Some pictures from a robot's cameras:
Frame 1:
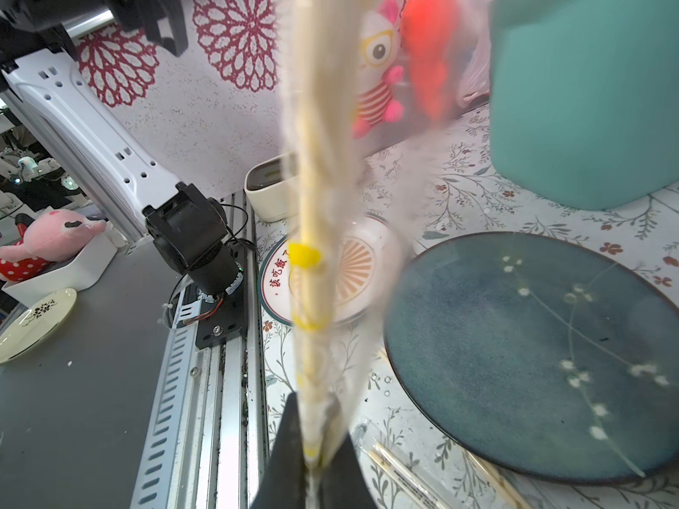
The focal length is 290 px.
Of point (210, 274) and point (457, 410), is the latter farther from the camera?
no
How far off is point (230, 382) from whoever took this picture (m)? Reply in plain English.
The photo places point (230, 382) at a depth of 0.315 meters.
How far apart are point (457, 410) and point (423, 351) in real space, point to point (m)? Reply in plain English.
The direct distance between point (457, 410) and point (423, 351) works out to 0.052 meters.
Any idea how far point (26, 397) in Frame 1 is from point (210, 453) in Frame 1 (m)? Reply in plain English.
Point (26, 397) in Frame 1 and point (210, 453) in Frame 1 sit about 0.350 meters from each other.
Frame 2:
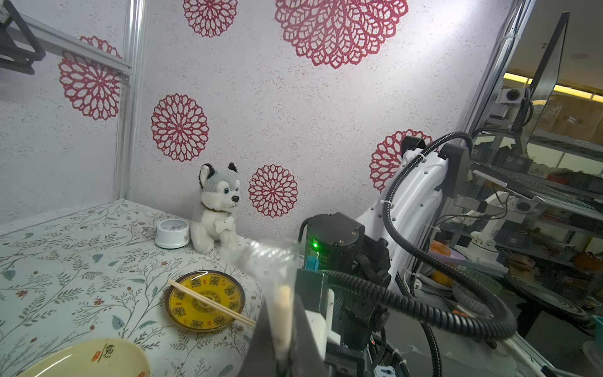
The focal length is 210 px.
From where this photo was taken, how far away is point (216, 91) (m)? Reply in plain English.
Seen from the camera, point (216, 91) lies at a depth of 0.691 meters.
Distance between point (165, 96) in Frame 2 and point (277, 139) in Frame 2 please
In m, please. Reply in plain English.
Straight-line distance, point (165, 96) in Frame 2 to point (277, 139) in Frame 2: 0.410 meters.
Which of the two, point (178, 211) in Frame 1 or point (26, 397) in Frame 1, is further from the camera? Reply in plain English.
Comparing point (178, 211) in Frame 1 with point (26, 397) in Frame 1, the object at greater depth is point (26, 397) in Frame 1.
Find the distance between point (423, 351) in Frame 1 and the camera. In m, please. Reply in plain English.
The distance from the camera to point (423, 351) in Frame 1 is 0.272 meters.
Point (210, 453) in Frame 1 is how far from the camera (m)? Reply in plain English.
The distance from the camera to point (210, 453) in Frame 1 is 0.267 meters.
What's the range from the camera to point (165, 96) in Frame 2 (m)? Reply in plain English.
Seen from the camera, point (165, 96) in Frame 2 lies at a depth of 0.720 meters.
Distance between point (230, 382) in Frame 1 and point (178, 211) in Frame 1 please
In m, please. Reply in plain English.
The distance of point (230, 382) in Frame 1 from point (178, 211) in Frame 1 is about 0.194 meters.
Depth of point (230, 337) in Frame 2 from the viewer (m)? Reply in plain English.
The camera is separated from point (230, 337) in Frame 2 by 0.369 meters.
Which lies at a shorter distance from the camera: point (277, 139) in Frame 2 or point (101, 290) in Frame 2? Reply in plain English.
In the depth comparison of point (277, 139) in Frame 2 and point (101, 290) in Frame 2, the closer one is point (101, 290) in Frame 2.
